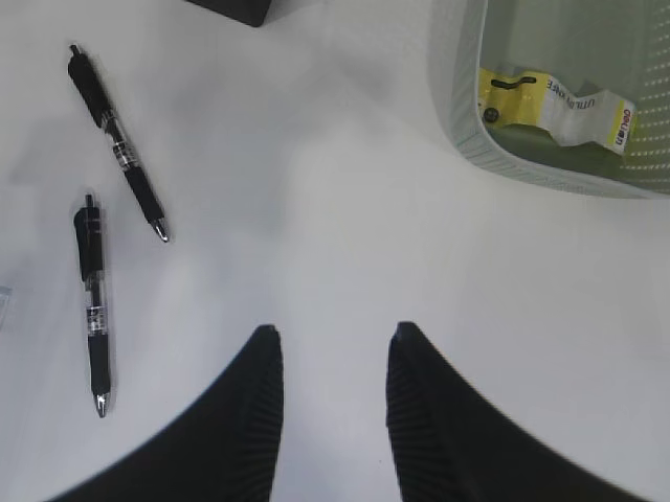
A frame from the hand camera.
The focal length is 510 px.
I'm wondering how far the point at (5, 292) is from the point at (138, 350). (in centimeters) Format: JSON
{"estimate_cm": 9.6}

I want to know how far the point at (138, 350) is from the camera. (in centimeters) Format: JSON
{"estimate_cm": 35.0}

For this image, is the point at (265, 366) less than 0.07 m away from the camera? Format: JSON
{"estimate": false}

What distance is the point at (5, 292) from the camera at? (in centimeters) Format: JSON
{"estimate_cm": 34.7}

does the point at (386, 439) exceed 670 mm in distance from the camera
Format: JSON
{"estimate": false}

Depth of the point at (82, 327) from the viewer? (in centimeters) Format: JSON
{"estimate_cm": 34.8}

